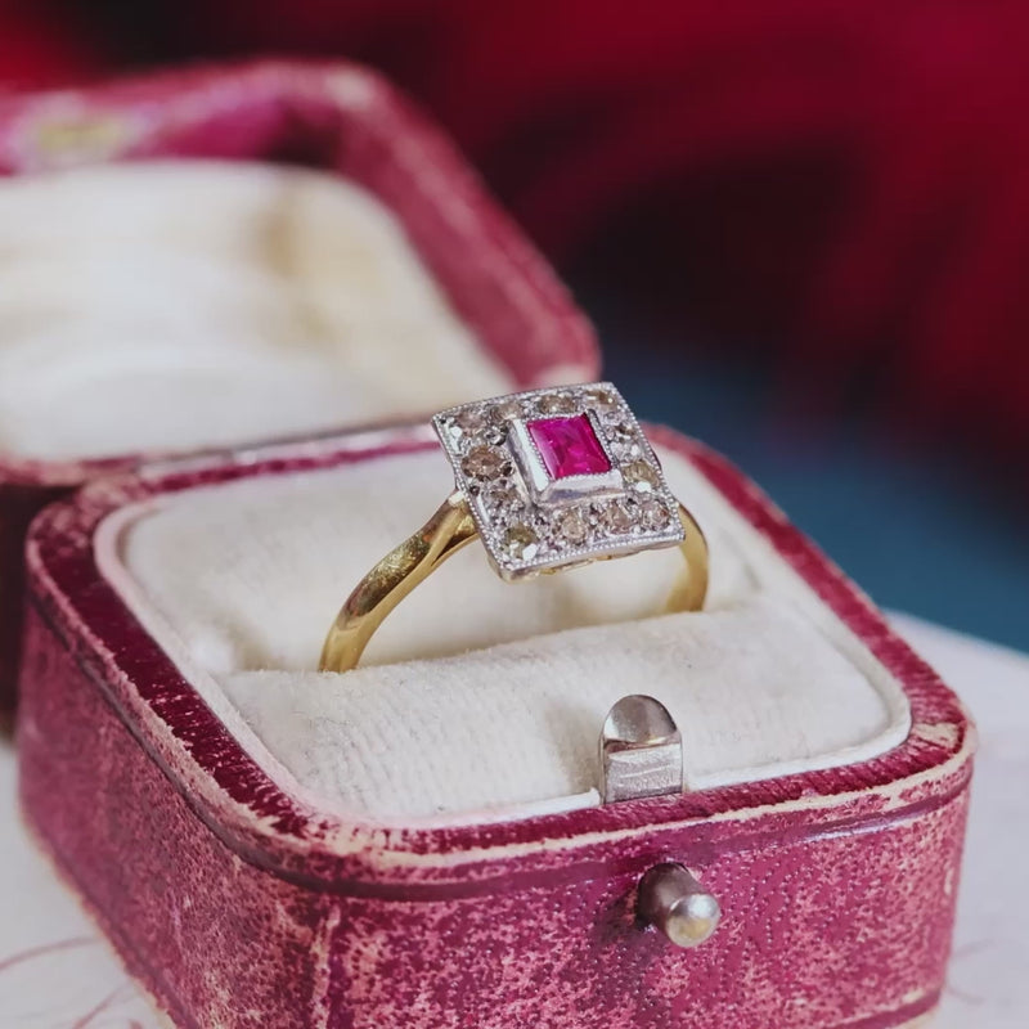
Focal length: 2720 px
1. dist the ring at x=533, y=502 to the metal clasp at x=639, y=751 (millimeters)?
I'd say 14 millimeters.
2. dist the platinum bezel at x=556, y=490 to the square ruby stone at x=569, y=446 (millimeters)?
I'd say 3 millimeters.
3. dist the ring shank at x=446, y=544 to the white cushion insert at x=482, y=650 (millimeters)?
I'd say 9 millimeters.
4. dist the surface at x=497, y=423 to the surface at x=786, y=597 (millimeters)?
I'd say 21 millimeters.
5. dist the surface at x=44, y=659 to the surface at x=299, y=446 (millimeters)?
I'd say 22 millimeters.
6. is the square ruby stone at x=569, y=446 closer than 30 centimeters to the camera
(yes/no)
Yes.
